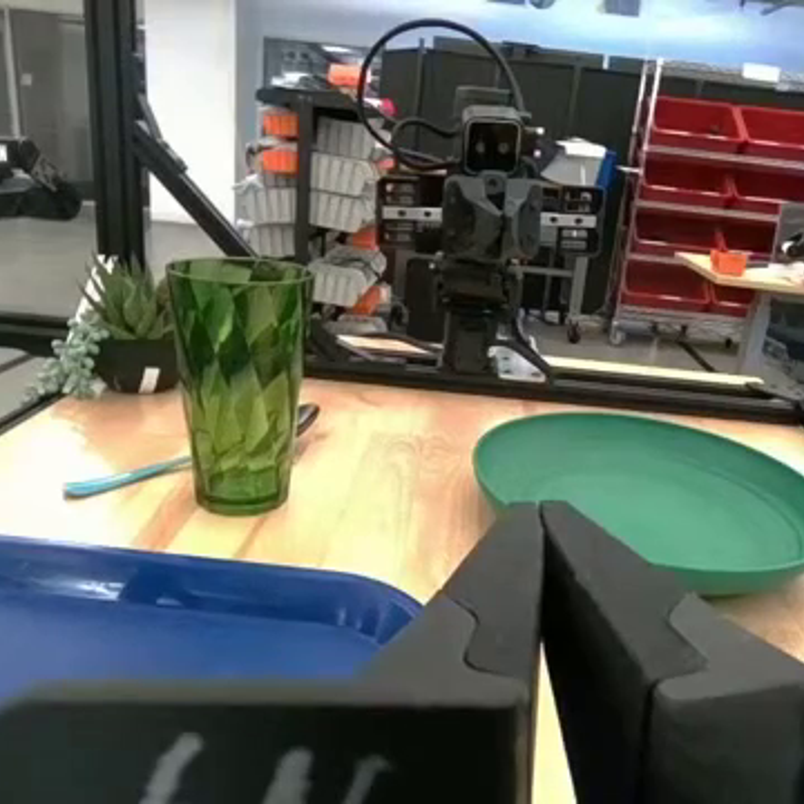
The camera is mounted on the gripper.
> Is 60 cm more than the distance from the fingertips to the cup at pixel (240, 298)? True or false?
true
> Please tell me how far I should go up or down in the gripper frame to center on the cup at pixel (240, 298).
down by 3.4 cm
